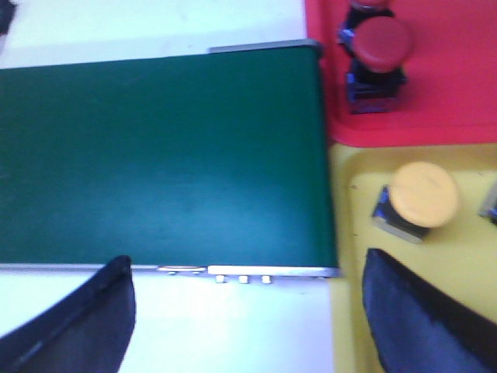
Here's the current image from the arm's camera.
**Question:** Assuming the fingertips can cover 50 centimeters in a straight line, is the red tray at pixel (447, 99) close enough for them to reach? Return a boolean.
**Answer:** true

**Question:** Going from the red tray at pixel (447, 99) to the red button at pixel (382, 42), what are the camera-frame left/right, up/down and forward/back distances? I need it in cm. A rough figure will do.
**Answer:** left 7, up 2, back 6

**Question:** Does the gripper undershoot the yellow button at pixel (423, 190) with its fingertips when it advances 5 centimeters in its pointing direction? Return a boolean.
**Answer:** true

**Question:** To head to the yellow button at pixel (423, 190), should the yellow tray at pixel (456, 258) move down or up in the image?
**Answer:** up

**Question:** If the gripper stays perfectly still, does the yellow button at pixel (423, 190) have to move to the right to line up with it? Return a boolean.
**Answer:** false

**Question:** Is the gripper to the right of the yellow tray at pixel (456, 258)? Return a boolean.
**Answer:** false

